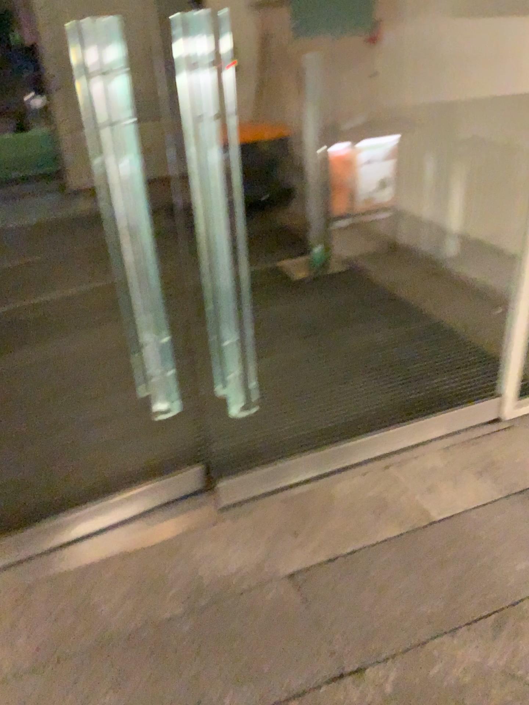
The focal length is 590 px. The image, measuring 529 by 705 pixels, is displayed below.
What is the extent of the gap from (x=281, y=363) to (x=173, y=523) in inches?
46.9

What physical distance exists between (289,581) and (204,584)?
265 mm

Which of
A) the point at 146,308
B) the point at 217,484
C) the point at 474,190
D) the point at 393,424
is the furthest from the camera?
the point at 474,190

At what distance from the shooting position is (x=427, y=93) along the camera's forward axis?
3.58 meters

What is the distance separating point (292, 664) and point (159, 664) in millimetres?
358

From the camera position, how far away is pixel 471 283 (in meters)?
3.63

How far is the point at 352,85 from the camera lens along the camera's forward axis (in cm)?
430

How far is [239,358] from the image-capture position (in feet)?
6.39

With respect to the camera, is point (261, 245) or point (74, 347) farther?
point (261, 245)

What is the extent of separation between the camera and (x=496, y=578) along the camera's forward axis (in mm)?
1768

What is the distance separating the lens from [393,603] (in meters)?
1.73

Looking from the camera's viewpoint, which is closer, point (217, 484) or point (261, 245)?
point (217, 484)

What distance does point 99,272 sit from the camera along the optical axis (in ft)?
14.8

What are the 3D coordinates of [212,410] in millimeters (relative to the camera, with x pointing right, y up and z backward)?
(-231, -296, -2662)

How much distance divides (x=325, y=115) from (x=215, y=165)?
3.47 metres

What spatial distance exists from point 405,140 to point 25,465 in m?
3.04

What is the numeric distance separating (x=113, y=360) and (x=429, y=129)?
2.36 m

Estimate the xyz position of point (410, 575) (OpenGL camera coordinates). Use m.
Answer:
(0.45, -0.71, -1.81)

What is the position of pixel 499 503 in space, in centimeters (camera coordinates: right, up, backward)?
(82, -56, -206)

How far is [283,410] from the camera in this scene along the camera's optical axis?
2.68 metres

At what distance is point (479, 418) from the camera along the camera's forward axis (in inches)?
96.7

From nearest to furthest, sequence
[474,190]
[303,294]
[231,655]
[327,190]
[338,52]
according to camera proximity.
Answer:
1. [231,655]
2. [474,190]
3. [303,294]
4. [338,52]
5. [327,190]

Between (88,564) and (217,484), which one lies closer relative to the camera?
(88,564)
